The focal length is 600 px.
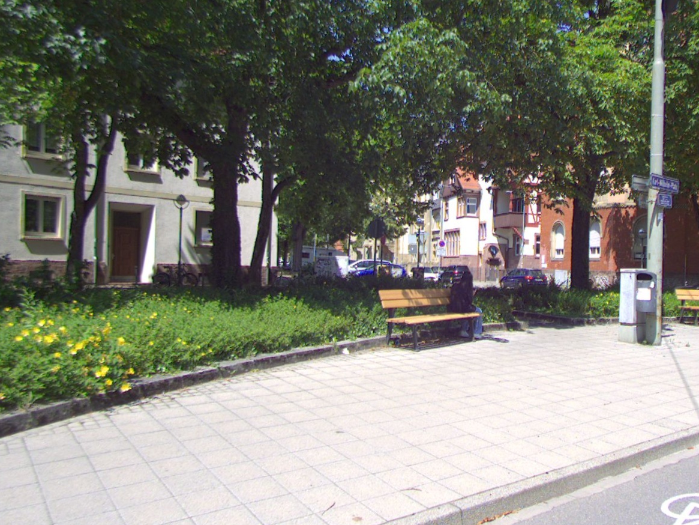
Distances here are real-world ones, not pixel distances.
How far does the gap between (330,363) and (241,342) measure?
109 cm

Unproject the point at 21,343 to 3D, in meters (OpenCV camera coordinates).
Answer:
(-2.70, 0.65, 5.33)

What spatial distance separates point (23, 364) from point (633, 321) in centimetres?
939

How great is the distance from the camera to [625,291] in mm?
10459

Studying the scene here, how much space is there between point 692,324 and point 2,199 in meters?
23.7

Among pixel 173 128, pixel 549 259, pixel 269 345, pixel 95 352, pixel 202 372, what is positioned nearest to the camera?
pixel 95 352

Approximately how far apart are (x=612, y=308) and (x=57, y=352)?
12.3 metres

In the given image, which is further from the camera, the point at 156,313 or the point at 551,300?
the point at 551,300

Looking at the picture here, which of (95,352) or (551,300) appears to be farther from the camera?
(551,300)

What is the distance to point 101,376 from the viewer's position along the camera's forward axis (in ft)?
17.8

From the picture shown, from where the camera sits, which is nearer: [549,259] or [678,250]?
[678,250]

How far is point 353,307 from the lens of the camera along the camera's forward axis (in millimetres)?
9412

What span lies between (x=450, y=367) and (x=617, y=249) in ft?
101

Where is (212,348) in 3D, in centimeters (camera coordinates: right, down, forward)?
(-149, 91, 683)

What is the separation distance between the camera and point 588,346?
9.32 metres

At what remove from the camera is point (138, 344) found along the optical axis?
20.8 ft

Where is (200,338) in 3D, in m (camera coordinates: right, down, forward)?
(-1.60, 0.80, 6.76)

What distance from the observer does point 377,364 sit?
742 cm

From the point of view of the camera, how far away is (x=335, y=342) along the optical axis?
819 centimetres

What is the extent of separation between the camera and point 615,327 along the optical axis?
12216 millimetres

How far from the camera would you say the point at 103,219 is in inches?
1038

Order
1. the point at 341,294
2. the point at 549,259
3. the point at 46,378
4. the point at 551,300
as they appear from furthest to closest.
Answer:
the point at 549,259 → the point at 551,300 → the point at 341,294 → the point at 46,378

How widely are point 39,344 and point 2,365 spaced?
0.30 meters
